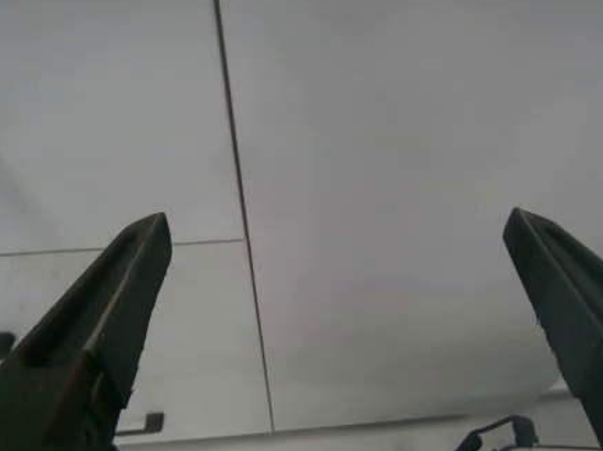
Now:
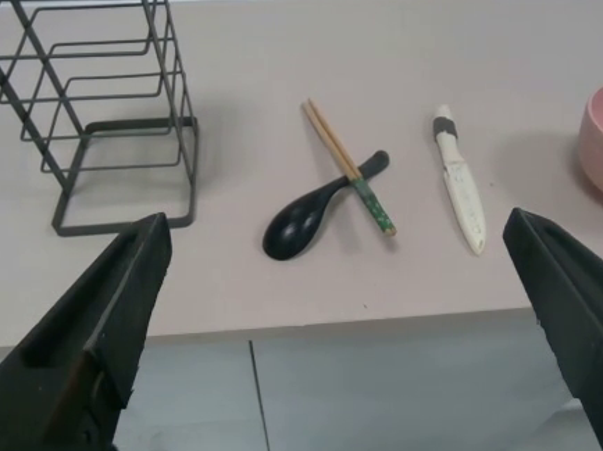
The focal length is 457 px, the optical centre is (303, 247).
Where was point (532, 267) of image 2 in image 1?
on the gripper
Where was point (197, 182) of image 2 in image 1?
out of view
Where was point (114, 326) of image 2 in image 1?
on the gripper
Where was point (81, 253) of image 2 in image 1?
out of view
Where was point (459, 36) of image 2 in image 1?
out of view
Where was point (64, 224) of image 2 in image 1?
out of view
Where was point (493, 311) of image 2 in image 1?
out of view
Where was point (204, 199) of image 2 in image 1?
out of view
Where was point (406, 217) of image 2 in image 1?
out of view
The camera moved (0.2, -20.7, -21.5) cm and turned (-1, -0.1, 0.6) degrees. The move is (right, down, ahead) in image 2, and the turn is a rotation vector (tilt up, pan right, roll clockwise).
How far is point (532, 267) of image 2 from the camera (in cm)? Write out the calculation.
Same point in image 1: it moves with the camera, so can't triangulate
Depth ≈ 11.3 cm
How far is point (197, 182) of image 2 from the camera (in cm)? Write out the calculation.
Same point in image 1: out of view, so can't triangulate
Depth ≈ 42.7 cm
